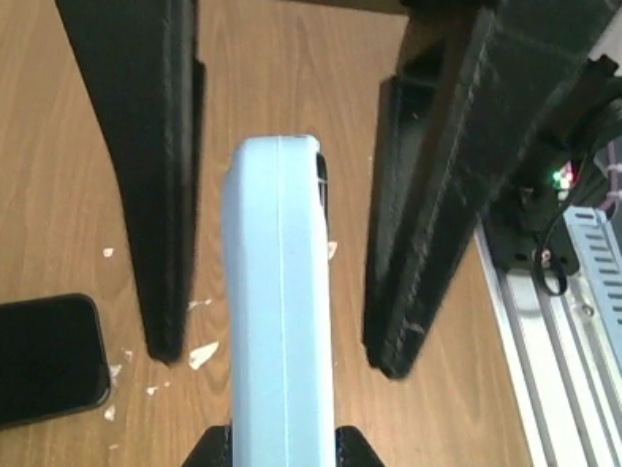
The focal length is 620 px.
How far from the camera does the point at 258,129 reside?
48.8 cm

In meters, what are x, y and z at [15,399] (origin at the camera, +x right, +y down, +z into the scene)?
(-0.158, 0.089, 0.322)

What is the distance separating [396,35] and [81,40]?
563 millimetres

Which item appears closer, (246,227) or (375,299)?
(246,227)

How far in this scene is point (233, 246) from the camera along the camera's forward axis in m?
0.08

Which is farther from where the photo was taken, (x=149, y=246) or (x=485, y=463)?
(x=485, y=463)

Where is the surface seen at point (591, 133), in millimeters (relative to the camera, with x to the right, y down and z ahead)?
(188, -67, 425)

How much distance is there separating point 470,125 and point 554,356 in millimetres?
400

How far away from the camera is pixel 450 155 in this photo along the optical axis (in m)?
0.09

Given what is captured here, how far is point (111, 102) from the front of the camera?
0.08 meters

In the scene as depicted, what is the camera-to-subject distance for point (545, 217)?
48.6cm

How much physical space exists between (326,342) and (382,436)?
0.32 metres

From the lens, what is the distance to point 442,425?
39.2cm

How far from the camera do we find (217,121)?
48.2 centimetres

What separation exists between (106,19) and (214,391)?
0.31 m

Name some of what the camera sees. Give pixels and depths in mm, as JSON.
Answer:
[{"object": "light-blue phone case", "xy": [280, 269], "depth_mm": 75}]

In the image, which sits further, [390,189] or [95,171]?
[95,171]

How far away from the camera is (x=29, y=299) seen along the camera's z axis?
1.162ft
